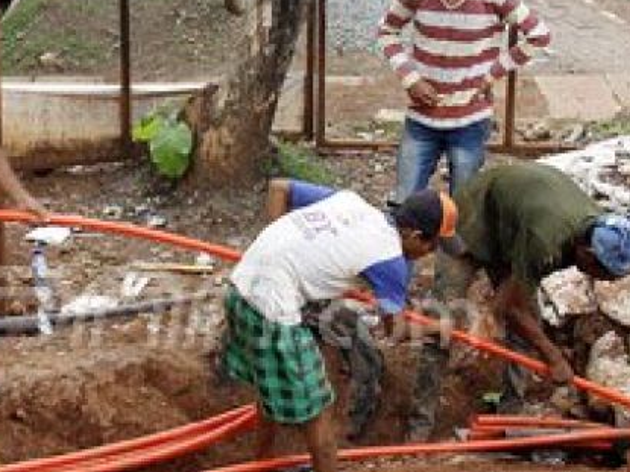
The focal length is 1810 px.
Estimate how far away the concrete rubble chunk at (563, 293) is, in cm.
802.3
